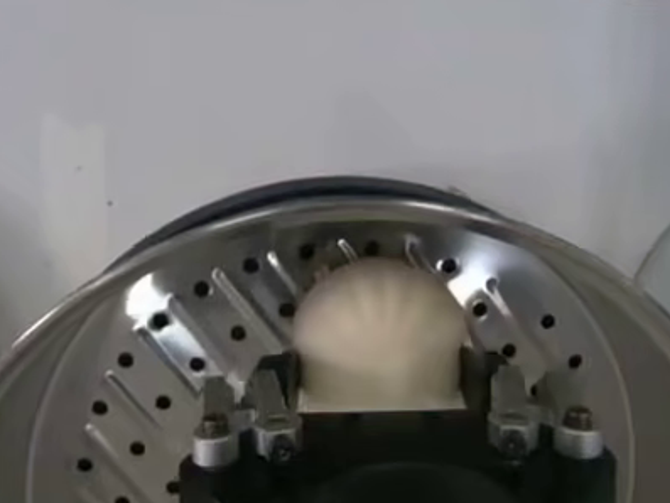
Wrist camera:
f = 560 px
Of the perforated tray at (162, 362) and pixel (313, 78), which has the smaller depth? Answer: the perforated tray at (162, 362)
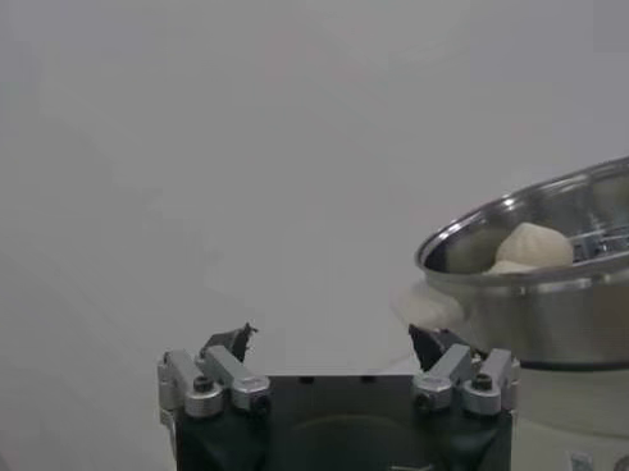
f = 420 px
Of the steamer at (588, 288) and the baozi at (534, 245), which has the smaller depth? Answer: the steamer
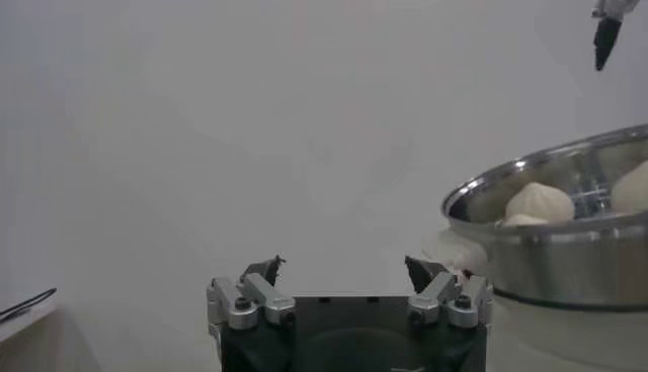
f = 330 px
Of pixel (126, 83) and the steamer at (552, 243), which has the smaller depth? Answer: the steamer at (552, 243)
